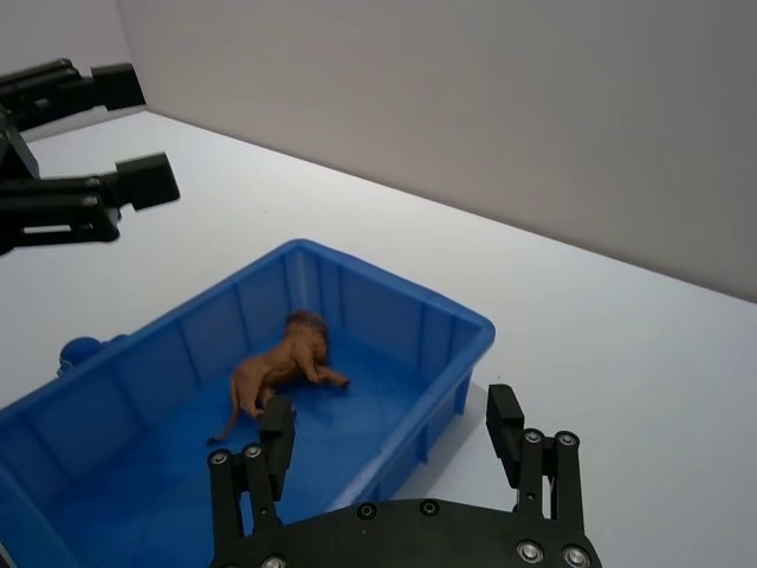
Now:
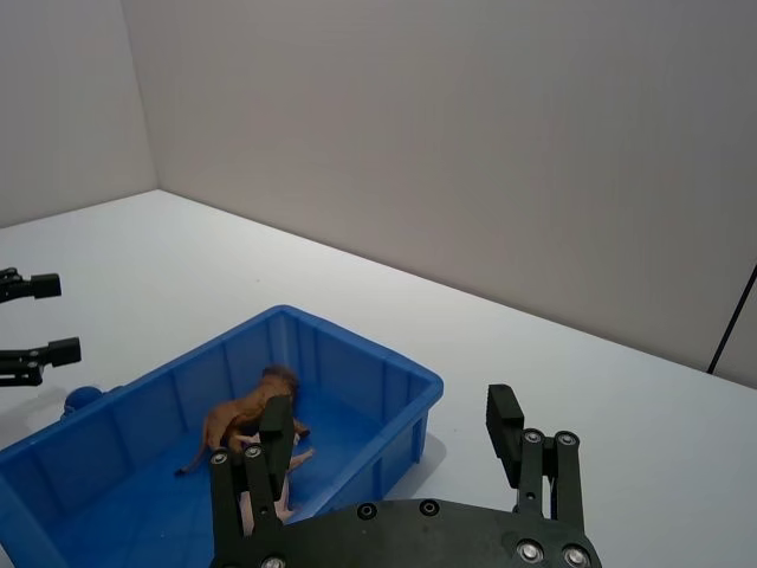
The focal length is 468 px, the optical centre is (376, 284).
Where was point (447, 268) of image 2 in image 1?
[477, 194]
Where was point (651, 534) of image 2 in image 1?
[729, 493]
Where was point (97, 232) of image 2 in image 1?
[85, 161]
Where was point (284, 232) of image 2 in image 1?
[292, 157]
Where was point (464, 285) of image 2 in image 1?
[496, 214]
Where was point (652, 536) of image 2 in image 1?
[731, 496]
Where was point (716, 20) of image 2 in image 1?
out of view
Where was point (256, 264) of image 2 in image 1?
[263, 194]
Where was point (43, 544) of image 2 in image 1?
[43, 530]
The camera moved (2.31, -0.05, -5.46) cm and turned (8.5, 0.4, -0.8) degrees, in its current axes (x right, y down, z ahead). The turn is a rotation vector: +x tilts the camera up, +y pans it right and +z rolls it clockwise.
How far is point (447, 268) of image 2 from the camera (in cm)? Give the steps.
Same point in image 1: (477, 194)
Lens distortion: small
With the camera's turn undone = (477, 194) rotated by (-8.5, -0.4, 0.8) degrees = (473, 266)
Parallax in x = 473 - 447 = 26 px
Pixels from centre = 473 - 376 = 97 px
Depth = (focal length * move right - pixels from centre * move ahead) / parallax = (468 * 2.31 - 97 * (-5.46)) / 26 = (1081.08 - (-529.62)) / 26 = 1610.7 / 26 = 62.0 cm
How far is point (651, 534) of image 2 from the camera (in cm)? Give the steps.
Same point in image 1: (729, 493)
Lens distortion: small
With the camera's turn undone = (729, 493) rotated by (-8.5, -0.4, 0.8) degrees = (750, 587)
Parallax in x = 750 - 651 = 99 px
Pixels from centre = 750 - 376 = 374 px
Depth = (focal length * move right - pixels from centre * move ahead) / parallax = (468 * 2.31 - 374 * (-5.46)) / 99 = (1081.08 - (-2042.04)) / 99 = 3123.12 / 99 = 31.5 cm
